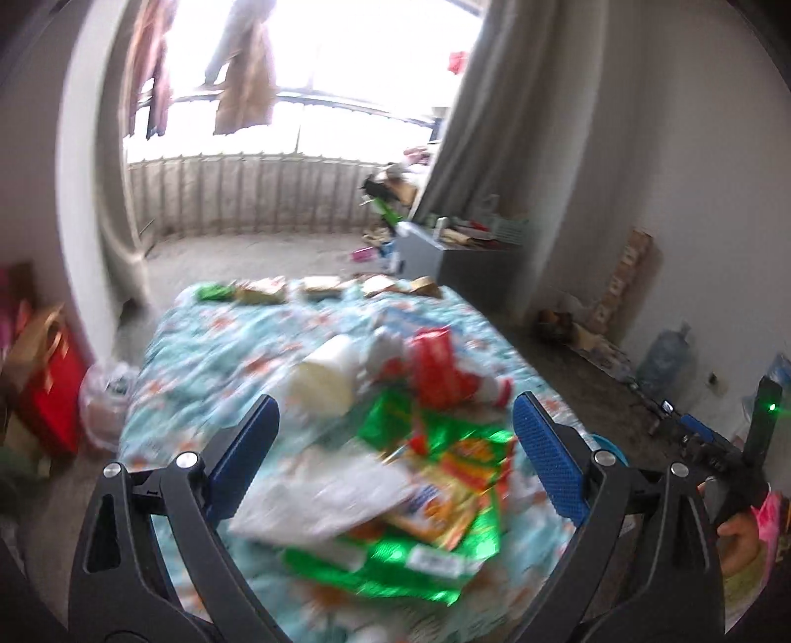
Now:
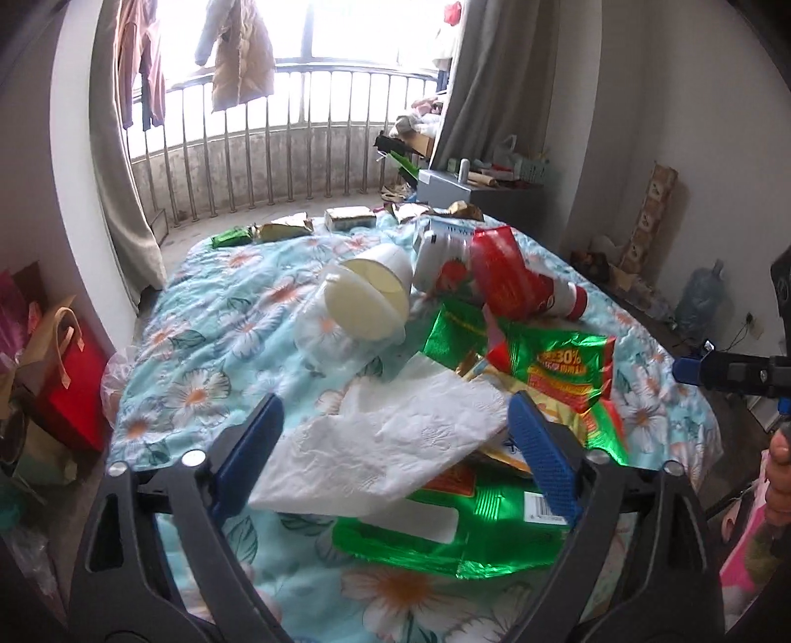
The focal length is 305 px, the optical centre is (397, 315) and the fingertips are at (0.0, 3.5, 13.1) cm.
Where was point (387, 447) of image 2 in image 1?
[321, 506]
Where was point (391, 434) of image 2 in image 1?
[324, 498]
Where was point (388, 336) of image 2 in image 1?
[336, 418]
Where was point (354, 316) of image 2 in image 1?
[309, 401]
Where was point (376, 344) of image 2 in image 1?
[327, 422]
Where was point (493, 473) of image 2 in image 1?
[396, 530]
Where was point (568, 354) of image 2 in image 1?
[478, 444]
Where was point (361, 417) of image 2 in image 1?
[306, 484]
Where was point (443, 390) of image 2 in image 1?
[366, 470]
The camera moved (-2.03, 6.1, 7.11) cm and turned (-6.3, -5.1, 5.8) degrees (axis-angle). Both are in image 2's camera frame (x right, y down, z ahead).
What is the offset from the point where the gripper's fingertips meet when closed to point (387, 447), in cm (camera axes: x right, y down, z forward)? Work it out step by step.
Match in image 1: (321, 506)
Lens distortion: too large to triangulate
Estimated depth ≈ 13.8 cm
Right of the camera ≈ -0.5 cm
Down from the camera ≈ 6.4 cm
From the fingertips = (right, down, depth) − fingertips = (-0.5, 6.4, 13.8) − (0.0, 3.5, 13.1) = (-0.5, 2.9, 0.7) cm
Would closing now pinch that exact spot? no
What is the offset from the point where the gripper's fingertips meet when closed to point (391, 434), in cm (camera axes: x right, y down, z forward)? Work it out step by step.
Match in image 1: (324, 498)
Lens distortion: too large to triangulate
Estimated depth ≈ 14.5 cm
Right of the camera ≈ -0.3 cm
Down from the camera ≈ 6.0 cm
From the fingertips = (right, down, depth) − fingertips = (-0.3, 6.0, 14.5) − (0.0, 3.5, 13.1) = (-0.3, 2.5, 1.4) cm
Would closing now pinch that exact spot? no
